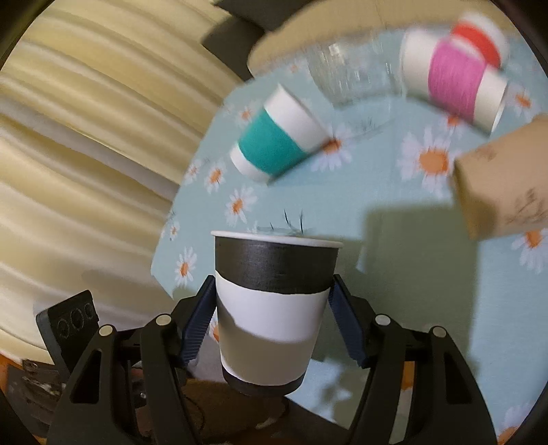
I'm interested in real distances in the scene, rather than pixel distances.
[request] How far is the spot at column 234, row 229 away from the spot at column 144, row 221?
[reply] That's roughly 69.3 cm.
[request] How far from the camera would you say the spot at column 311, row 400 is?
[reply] I'd say 11.9 cm.
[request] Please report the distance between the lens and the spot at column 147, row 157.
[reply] Its depth is about 72.3 cm.
